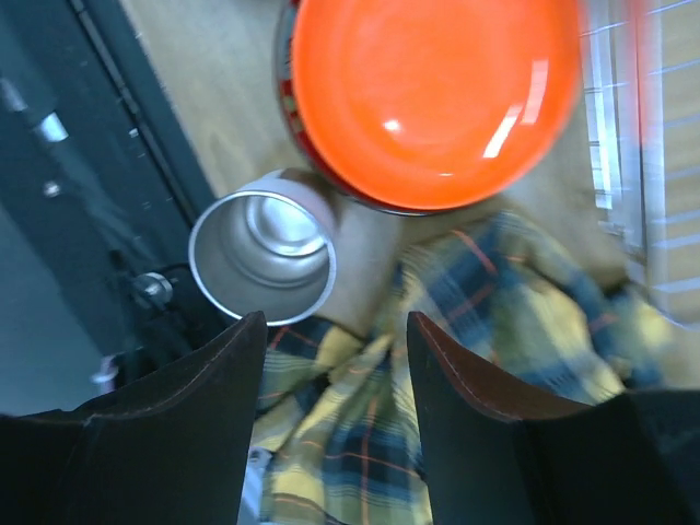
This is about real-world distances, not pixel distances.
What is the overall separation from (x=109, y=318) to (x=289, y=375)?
0.155 metres

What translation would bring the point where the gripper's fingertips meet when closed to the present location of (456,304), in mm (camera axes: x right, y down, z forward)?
(64, 3, 93)

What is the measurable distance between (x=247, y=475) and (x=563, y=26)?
39.4 cm

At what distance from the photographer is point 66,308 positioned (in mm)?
346

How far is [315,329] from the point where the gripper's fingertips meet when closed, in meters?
0.185

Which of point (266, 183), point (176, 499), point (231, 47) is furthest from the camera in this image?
point (231, 47)

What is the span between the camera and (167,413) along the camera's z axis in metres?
0.071

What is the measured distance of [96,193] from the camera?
1.000 feet

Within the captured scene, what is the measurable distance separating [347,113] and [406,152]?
0.041 m

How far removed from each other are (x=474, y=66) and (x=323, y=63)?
82 millimetres

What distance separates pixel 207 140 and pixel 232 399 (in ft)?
0.733

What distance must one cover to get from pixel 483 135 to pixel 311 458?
10.50 inches

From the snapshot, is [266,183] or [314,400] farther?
[314,400]

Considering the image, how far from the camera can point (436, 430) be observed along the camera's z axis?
0.322 ft

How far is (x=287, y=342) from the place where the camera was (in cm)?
32.4

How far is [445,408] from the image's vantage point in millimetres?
90

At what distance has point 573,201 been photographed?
287 millimetres

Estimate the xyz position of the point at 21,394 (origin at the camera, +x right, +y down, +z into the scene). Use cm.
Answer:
(-30.4, 11.9, 38.9)

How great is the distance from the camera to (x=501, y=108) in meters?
0.236

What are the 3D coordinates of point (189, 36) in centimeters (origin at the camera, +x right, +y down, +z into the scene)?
(-10.0, -14.0, 26.0)

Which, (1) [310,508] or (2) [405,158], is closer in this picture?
(2) [405,158]

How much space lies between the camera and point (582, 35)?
21.6cm

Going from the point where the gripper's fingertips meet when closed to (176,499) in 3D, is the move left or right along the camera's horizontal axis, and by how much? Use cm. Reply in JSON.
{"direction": "left", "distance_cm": 2.5}

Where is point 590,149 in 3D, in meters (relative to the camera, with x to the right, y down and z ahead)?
(0.152, -0.074, 0.273)

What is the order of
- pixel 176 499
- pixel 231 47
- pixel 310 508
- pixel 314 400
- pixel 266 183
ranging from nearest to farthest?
pixel 176 499
pixel 266 183
pixel 231 47
pixel 314 400
pixel 310 508

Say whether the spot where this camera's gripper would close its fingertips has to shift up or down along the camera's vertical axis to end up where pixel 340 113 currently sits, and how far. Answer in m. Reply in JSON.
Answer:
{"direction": "up", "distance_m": 0.104}

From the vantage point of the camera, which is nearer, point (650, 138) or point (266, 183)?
point (266, 183)
